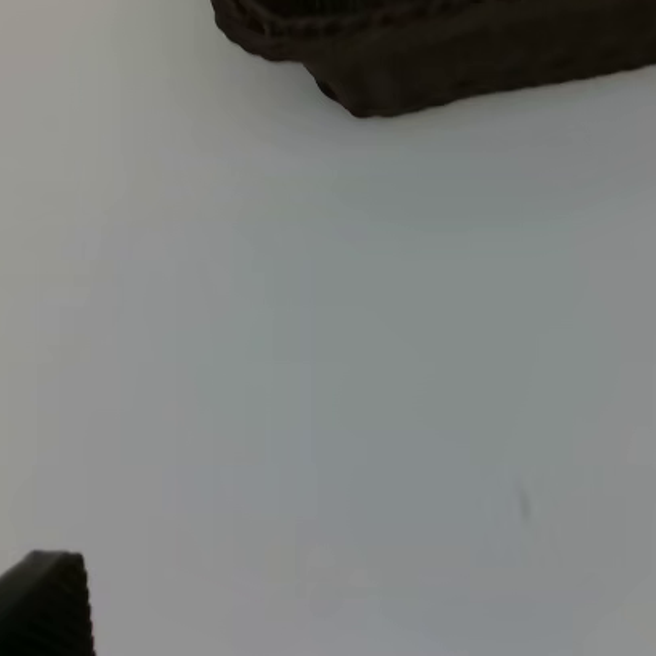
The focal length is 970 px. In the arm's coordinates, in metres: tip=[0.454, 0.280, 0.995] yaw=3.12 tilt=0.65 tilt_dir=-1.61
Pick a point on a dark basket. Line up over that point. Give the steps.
Dark basket: at (544, 40)
Where the gripper would land: (372, 586)
Error right in the image: about 0.072 m
Error up in the image: about 0.219 m
Image right, in the arm's axes = (cos(yaw), sin(yaw)) = (cos(3.12), sin(3.12)) = (-1.000, 0.022)
Image up, in the arm's axes = (-sin(yaw), cos(yaw)) = (-0.022, -1.000)
Move = error right * image right + error up * image up = 0.072 * (-1.000, 0.022) + 0.219 * (-0.022, -1.000) = (-0.077, -0.217) m
Goal = tip + move = (0.454, 0.280) + (-0.077, -0.217) = (0.377, 0.063) m
Distance to move = sqrt((-0.077)^2 + (-0.217)^2) = 0.230 m
Lined up before the move (within 0.02 m)? 0.230 >= 0.02, so no
